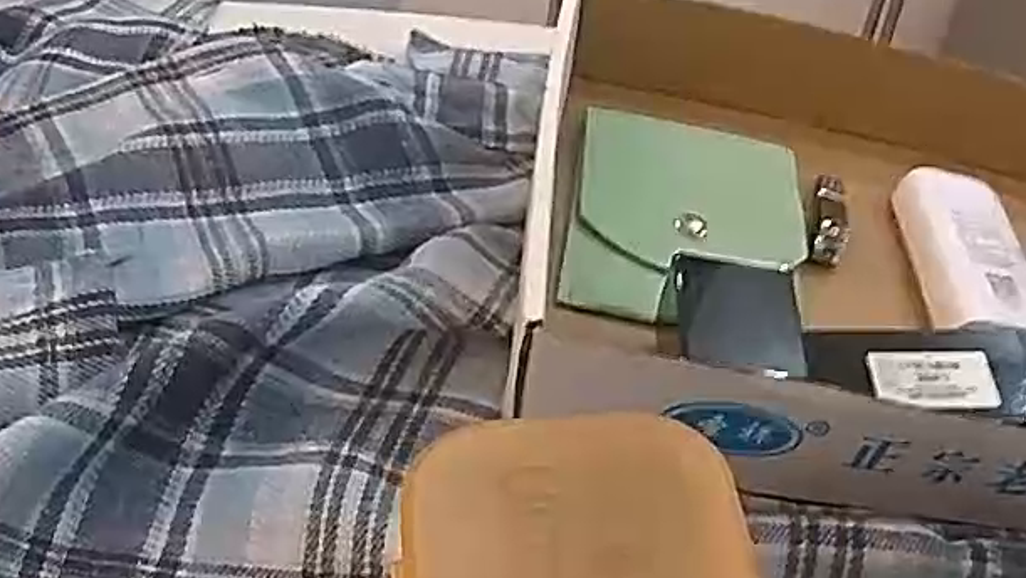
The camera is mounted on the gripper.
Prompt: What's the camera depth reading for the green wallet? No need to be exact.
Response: 31 cm.

